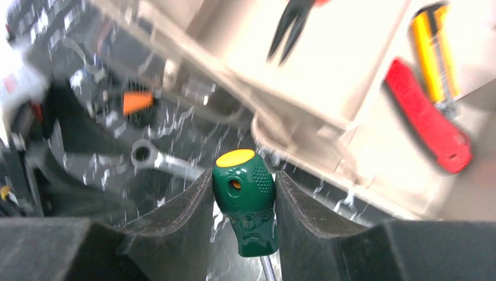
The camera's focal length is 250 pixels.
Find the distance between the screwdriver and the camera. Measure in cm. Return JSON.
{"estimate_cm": 12.8}
